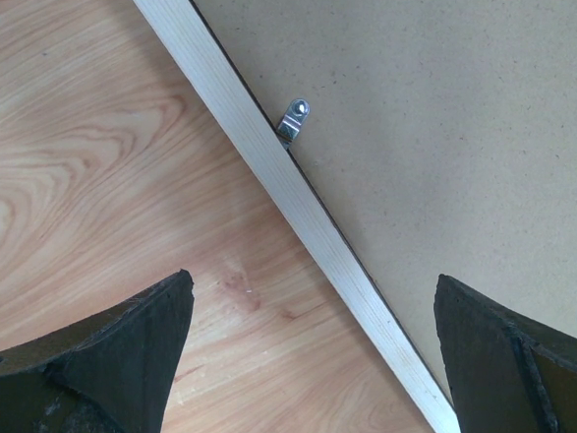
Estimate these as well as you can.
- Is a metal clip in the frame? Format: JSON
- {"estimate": true}
